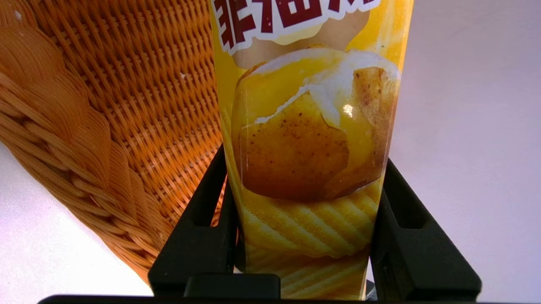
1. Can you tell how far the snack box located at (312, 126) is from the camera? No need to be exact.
7 cm
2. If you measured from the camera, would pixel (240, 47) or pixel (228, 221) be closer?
Pixel (240, 47)
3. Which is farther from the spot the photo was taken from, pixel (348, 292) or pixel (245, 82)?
Pixel (348, 292)
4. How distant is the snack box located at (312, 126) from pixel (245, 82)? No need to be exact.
2 cm
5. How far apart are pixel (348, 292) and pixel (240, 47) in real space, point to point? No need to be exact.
9 cm
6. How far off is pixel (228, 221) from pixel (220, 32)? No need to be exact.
6 cm
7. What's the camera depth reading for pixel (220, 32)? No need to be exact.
7 cm
